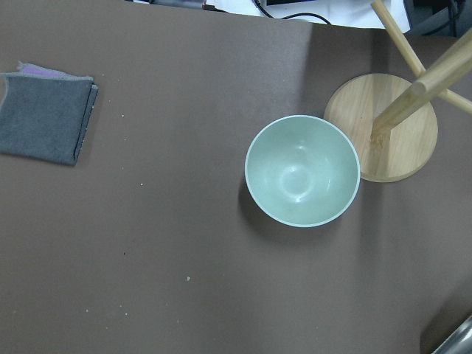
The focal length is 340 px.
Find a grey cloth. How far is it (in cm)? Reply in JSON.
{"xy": [46, 119], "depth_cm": 46.8}
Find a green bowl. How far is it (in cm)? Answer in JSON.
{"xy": [302, 170], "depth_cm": 44.1}
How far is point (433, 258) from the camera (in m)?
0.427
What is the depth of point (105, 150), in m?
0.467
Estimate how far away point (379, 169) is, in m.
0.440
